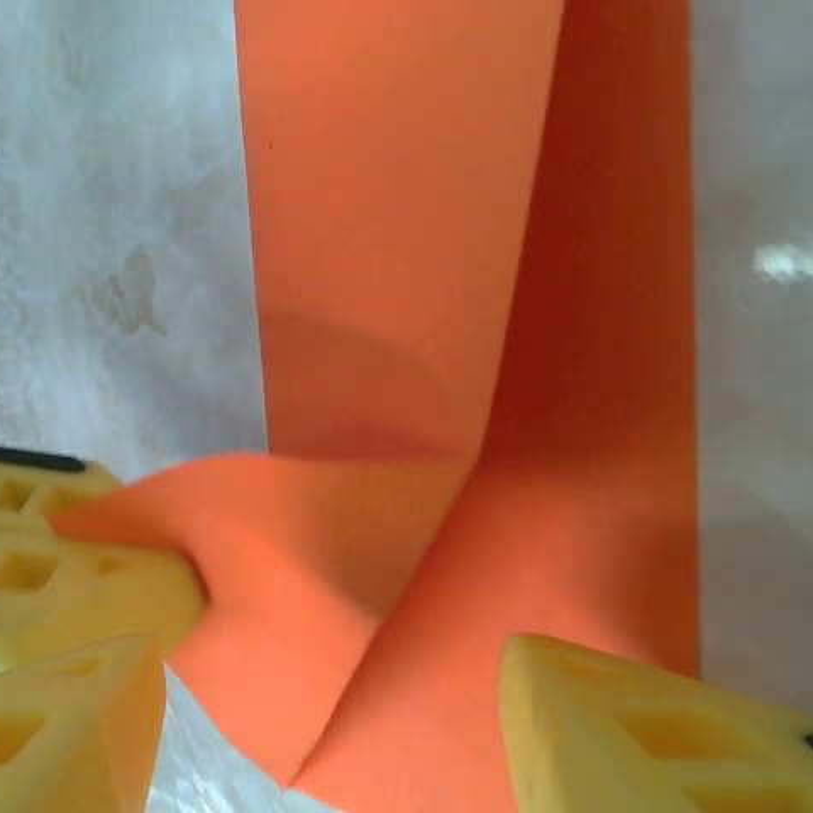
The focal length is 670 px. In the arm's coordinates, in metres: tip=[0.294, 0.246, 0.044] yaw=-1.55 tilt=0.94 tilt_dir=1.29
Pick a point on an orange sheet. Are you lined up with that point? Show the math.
Orange sheet: at (393, 110)
Spot straight below the gripper: (496, 591)
Gap right in the picture ≈ -0.023 m
Gap up in the picture ≈ 0.081 m
Picture right, in the arm's axes = (cos(yaw), sin(yaw)) = (cos(-1.55), sin(-1.55)) = (0.021, -1.000)
Picture up, in the arm's axes = (-sin(yaw), cos(yaw)) = (1.000, 0.021)
Move = gap right × picture right + gap up × picture up = -0.023 × (0.021, -1.000) + 0.081 × (1.000, 0.021) = (0.081, 0.025) m
Target = tip + move = (0.294, 0.246) + (0.081, 0.025) = (0.375, 0.271) m
Distance to move = √(0.081² + 0.025²) = 0.085 m
Lined up (within 0.02 m)? 0.085 ≥ 0.02, so no
